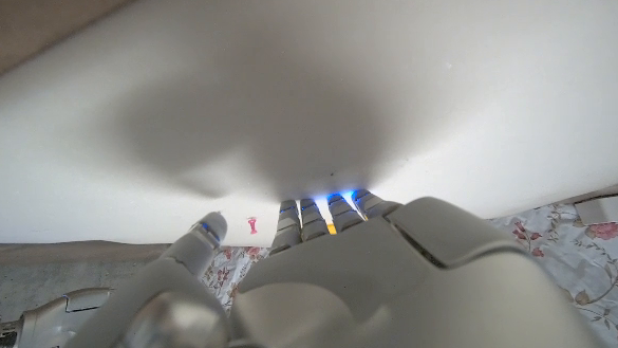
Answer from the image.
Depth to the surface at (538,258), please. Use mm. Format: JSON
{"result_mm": 508}
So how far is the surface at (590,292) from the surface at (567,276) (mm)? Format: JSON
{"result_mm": 35}
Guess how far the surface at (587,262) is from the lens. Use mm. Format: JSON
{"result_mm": 483}
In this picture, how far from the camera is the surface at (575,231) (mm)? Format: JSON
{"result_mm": 506}
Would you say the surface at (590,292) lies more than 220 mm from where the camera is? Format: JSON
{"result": true}
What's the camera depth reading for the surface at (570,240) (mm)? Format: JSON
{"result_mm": 504}
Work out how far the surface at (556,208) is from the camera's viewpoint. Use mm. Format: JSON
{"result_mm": 523}
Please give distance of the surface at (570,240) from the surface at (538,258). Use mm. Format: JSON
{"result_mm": 76}
